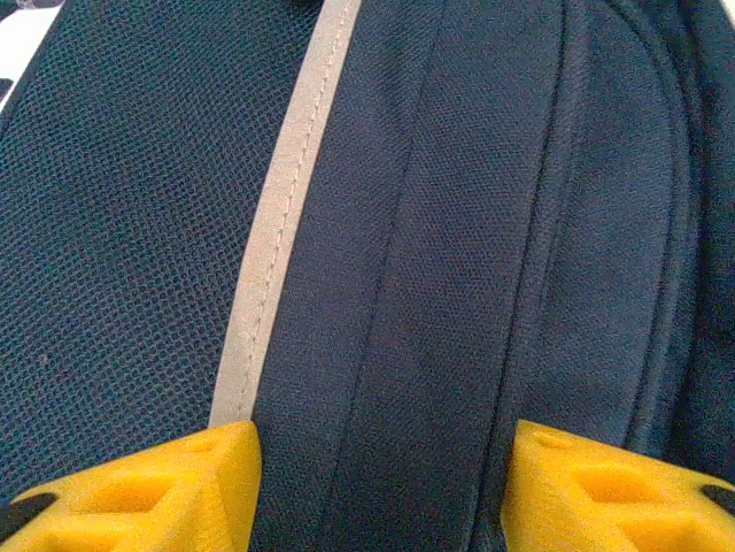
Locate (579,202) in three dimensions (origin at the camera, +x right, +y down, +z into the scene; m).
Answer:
(0.051, -0.017, 0.109)

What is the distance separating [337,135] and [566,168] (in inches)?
1.99

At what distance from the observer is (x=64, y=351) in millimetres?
111

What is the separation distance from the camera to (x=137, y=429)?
0.337 feet

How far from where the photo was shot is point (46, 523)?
2.27 inches

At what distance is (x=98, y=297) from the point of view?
0.371ft

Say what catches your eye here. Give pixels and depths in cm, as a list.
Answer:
- backpack (482, 229): 9.2 cm

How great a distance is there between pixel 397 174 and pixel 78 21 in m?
0.11

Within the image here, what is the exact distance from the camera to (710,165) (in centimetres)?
11.3

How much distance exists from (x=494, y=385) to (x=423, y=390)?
0.047 ft

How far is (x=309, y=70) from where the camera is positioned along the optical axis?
11.0 centimetres

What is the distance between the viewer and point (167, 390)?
0.335 feet

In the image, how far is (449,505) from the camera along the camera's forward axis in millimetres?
84

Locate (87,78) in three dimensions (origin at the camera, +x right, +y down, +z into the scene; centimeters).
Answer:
(-8.0, -5.6, 12.8)

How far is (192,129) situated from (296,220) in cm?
4.6

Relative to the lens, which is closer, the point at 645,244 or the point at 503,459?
the point at 503,459
